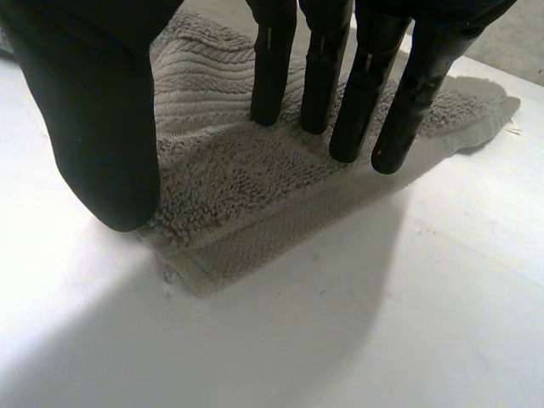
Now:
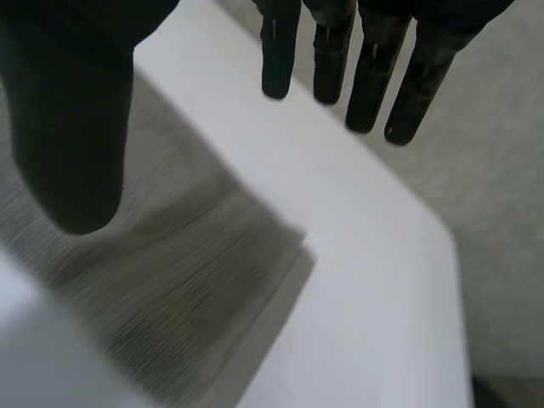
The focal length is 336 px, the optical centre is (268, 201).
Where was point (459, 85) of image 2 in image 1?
out of view
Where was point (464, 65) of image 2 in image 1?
out of view
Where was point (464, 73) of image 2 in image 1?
out of view
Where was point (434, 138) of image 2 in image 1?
out of view
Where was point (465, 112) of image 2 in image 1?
out of view
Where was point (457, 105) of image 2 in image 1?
out of view
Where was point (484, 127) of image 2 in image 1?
out of view
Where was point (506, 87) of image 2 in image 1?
out of view
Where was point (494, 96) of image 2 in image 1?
out of view
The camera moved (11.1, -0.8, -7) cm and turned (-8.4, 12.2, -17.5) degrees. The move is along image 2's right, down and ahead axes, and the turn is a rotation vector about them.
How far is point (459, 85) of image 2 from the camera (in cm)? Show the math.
In image 1: out of view, so can't triangulate
Depth by eye: about 57.8 cm
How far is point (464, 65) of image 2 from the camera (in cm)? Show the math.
In image 1: out of view, so can't triangulate
Depth by eye: about 56.1 cm
